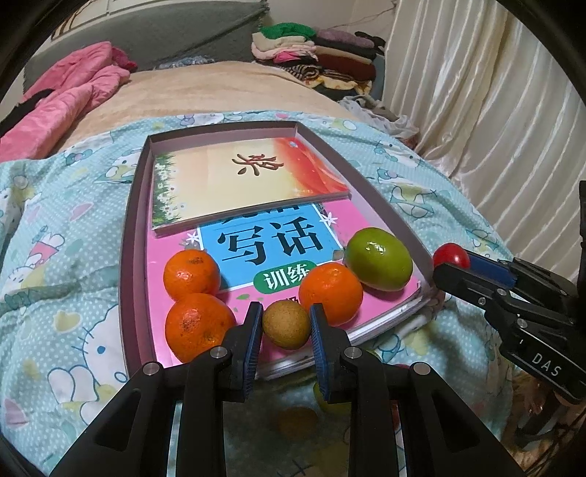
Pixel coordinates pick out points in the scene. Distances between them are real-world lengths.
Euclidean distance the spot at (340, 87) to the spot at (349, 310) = 1.670 m
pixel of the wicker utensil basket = Not found
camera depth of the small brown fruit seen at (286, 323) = 0.105 m
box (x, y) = (381, 207)
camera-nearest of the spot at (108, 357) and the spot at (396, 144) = The spot at (108, 357)
